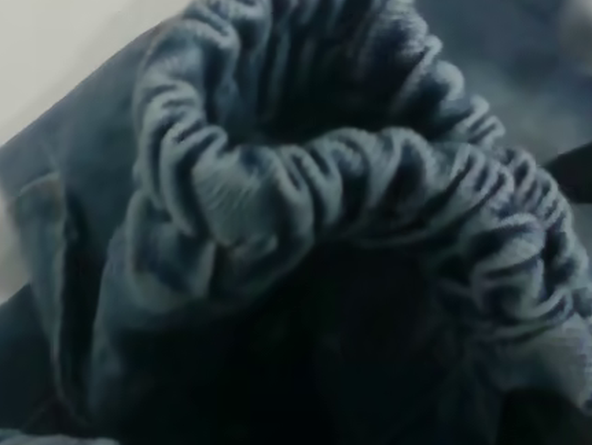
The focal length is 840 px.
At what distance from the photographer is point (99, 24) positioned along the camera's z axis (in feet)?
1.117

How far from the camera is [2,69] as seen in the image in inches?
12.97

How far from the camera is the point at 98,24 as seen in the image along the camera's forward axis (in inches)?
13.40

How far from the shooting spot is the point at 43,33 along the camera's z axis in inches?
13.21

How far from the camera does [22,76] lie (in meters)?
0.331

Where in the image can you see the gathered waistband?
(360, 187)

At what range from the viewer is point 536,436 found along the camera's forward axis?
111 mm
